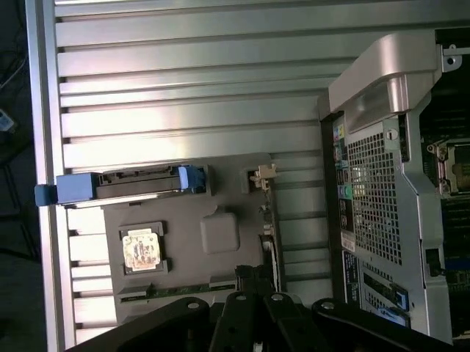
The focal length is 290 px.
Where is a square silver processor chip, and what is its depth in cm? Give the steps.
Pixel: (141, 247)
Endpoints: (139, 230), (144, 270)
Apparent size = sqrt((144 - 139)^2 + (270 - 230)^2) = 40 px
Physical size ≈ 4.9 cm
Distance = focal length * physical size / apparent size = 290 * 4.9 / 40 = 35.5 cm
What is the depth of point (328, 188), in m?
0.356
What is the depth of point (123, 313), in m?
0.359
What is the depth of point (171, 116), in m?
0.372
